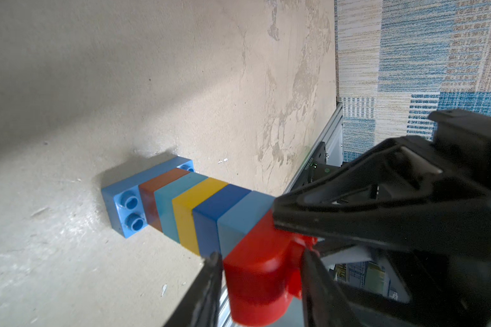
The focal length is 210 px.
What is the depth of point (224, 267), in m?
0.088
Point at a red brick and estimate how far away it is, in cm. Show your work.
Pixel: (259, 273)
Endpoints: (236, 245), (293, 296)
Size in pixels = √((293 − 236)² + (296 − 245)²) = 76 px
Actual size ≈ 3.2 cm
Distance from the camera = focal length × actual size ÷ size in pixels = 210 × 3.2 ÷ 76 = 8.8 cm
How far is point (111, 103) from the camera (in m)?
0.139
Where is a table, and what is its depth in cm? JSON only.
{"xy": [68, 90], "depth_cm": 12.1}
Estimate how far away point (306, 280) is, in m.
0.086
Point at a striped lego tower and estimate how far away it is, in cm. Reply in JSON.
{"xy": [180, 208], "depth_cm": 13.0}
